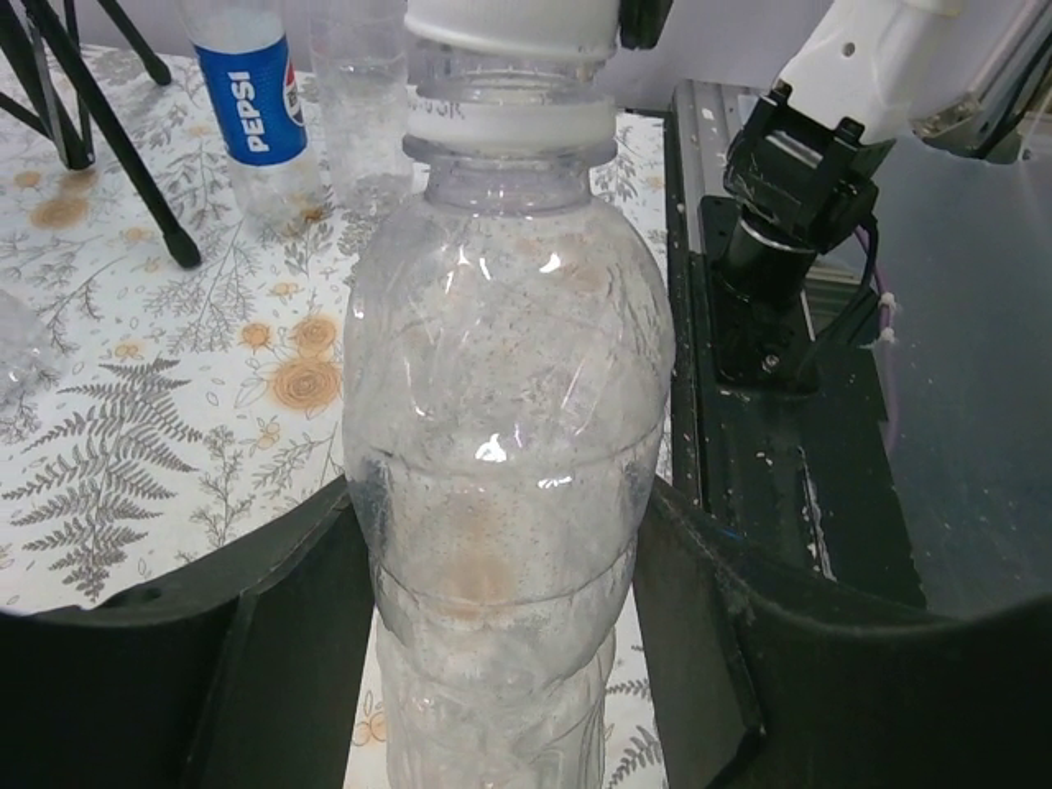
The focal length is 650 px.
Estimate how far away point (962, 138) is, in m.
0.629
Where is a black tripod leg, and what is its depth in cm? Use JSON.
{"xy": [133, 165], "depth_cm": 41.7}
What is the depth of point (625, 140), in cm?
59.8
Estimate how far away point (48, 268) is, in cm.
45.4
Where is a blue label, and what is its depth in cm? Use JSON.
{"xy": [253, 91], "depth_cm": 39.4}
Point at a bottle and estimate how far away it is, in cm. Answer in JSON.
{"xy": [235, 33], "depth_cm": 37.1}
